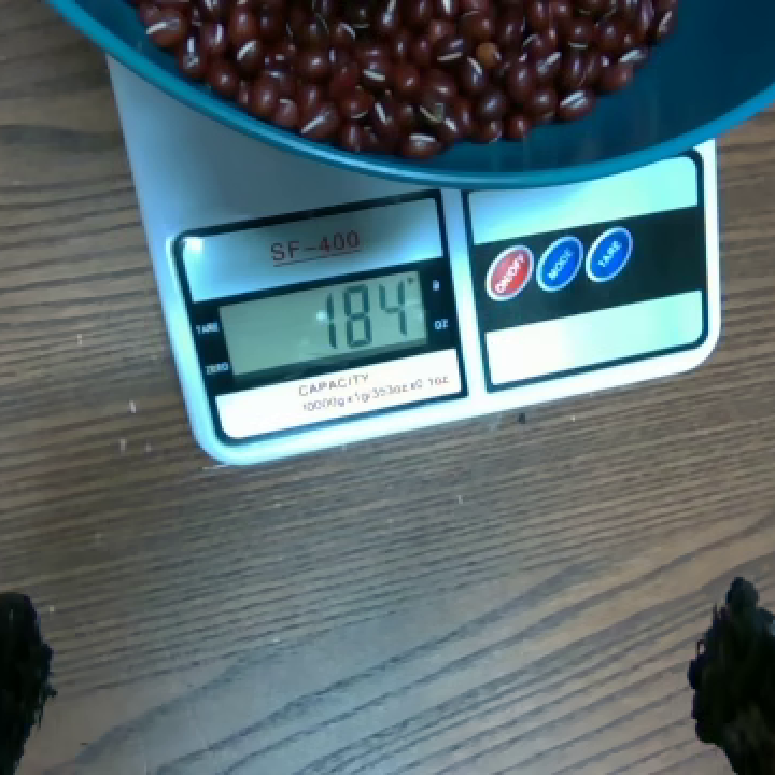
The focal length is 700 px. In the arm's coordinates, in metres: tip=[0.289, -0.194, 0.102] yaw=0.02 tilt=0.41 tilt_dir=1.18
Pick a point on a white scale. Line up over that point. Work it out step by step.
White scale: pixel (392, 308)
Where the gripper would land: (321, 472)
Offset right in the image ~ 0.017 m
Offset up in the image ~ 0.047 m
Image right, in the arm's axes = (cos(yaw), sin(yaw)) = (cos(0.02), sin(0.02)) = (1.000, 0.020)
Image up, in the arm's axes = (-sin(yaw), cos(yaw)) = (-0.020, 1.000)
Move = offset right * image right + offset up * image up = 0.017 * (1.000, 0.020) + 0.047 * (-0.020, 1.000) = (0.016, 0.047) m
New position = tip + move = (0.289, -0.194) + (0.016, 0.047) = (0.305, -0.147) m
Length of the move = sqrt(0.016**2 + 0.047**2) = 0.050 m
Lined up before the move (within 0.02 m)? 0.050 >= 0.02, so no
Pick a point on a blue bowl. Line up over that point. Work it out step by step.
Blue bowl: pixel (745, 46)
Where the gripper would land: (321, 472)
Offset right in the image ~ 0.065 m
Offset up in the image ~ 0.092 m
Image right, in the arm's axes = (cos(yaw), sin(yaw)) = (cos(0.02), sin(0.02)) = (1.000, 0.020)
Image up, in the arm's axes = (-sin(yaw), cos(yaw)) = (-0.020, 1.000)
Move = offset right * image right + offset up * image up = 0.065 * (1.000, 0.020) + 0.092 * (-0.020, 1.000) = (0.063, 0.093) m
New position = tip + move = (0.289, -0.194) + (0.063, 0.093) = (0.352, -0.101) m
Length of the move = sqrt(0.063**2 + 0.093**2) = 0.112 m
Lined up before the move (within 0.02 m)? 0.112 >= 0.02, so no
